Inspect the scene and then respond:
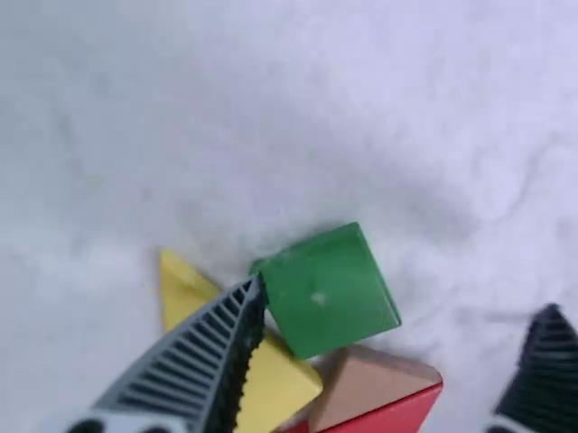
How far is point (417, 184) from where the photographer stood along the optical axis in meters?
0.12

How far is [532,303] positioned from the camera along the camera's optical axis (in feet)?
0.46

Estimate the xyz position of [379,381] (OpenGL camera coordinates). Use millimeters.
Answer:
(31, -55, -138)

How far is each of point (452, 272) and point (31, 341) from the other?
13.9cm

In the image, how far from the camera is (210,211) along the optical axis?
12.4cm

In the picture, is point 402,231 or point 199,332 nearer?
point 199,332

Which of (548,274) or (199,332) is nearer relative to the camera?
(199,332)

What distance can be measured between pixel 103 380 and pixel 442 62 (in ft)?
0.48

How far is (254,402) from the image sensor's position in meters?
0.14

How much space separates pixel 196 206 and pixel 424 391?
3.88 inches

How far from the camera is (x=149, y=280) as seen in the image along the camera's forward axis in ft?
0.42

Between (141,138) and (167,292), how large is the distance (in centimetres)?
4.7

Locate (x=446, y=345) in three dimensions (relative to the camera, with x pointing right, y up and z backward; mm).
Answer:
(55, -45, -143)

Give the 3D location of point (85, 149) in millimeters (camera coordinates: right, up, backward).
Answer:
(-58, 19, -116)

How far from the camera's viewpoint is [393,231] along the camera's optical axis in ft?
0.42

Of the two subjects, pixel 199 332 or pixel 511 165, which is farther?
pixel 511 165

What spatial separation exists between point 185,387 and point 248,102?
0.07 m

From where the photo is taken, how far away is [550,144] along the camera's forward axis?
12.4 cm

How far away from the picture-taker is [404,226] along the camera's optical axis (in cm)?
12.9

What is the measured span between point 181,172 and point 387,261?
0.231 ft

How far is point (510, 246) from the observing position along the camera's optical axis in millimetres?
133
